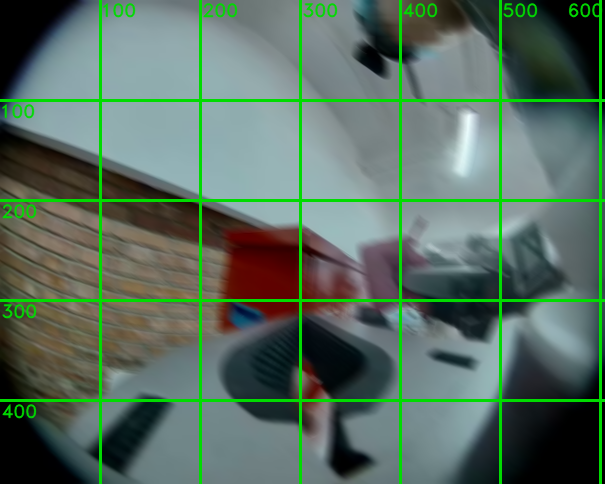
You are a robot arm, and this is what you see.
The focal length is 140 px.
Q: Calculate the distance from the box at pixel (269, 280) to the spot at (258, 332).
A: 10.2 cm
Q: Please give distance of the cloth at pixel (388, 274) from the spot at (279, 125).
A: 93.9 cm
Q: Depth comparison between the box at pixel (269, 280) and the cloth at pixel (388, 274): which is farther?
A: the box
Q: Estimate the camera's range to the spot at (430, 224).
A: 267.0 cm
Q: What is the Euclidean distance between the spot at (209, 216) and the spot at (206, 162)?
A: 21.8 cm
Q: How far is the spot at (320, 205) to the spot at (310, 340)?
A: 90.3 cm
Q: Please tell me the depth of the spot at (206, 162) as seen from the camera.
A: 41.4 cm
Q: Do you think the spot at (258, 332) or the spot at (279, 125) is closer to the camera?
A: the spot at (258, 332)
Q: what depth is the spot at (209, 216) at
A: 53.4 cm
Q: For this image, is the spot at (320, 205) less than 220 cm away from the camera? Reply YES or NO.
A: YES
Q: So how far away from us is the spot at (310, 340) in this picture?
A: 9.5 cm
